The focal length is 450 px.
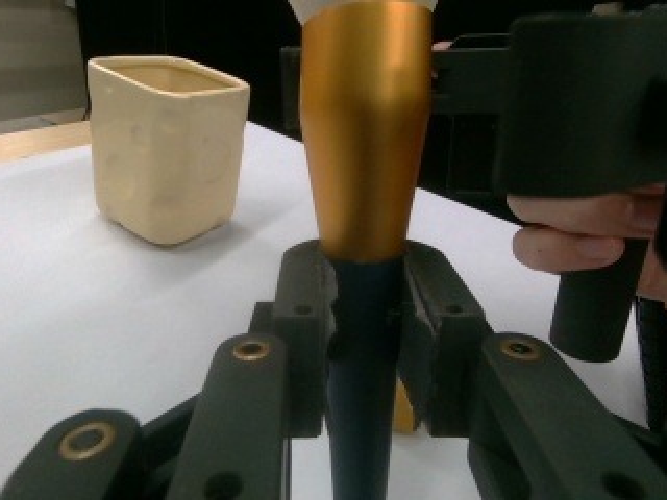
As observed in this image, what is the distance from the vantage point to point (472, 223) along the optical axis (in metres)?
0.467

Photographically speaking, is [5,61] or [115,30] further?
[5,61]

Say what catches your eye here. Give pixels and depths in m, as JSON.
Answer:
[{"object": "brush", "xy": [361, 157], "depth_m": 0.074}]

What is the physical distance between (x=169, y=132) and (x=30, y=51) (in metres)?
1.450

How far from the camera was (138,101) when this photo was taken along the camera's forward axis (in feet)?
0.842

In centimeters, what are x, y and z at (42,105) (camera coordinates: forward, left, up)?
(143.5, 95.0, 47.4)

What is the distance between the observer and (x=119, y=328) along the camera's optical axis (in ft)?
0.789

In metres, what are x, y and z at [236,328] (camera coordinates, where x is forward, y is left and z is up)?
(0.262, 0.057, -0.046)

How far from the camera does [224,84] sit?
31.6 cm

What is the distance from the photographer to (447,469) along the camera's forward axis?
0.216m

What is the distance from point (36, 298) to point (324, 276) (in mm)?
230

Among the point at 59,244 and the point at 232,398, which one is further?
the point at 59,244

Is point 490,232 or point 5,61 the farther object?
point 5,61

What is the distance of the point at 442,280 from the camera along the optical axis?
0.256 feet

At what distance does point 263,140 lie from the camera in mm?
535

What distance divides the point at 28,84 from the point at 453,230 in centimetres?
149.8

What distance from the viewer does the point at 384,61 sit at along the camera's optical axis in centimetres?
6.9

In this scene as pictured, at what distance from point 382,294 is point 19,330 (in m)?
0.221
